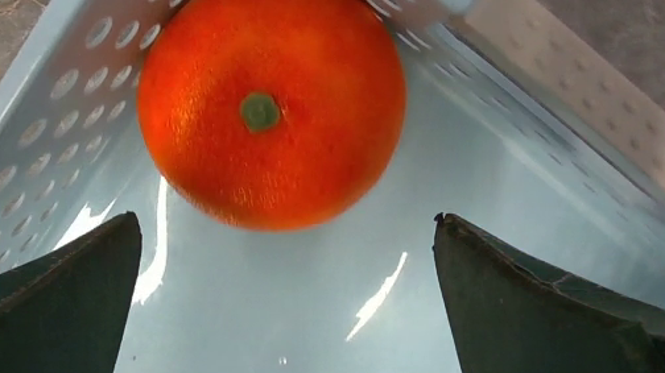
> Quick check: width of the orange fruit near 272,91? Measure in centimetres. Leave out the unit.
7.1
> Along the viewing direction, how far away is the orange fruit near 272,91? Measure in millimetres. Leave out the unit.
127
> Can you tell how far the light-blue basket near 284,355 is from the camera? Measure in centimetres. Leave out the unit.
20.8
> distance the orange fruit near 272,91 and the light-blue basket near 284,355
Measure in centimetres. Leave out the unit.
12.5
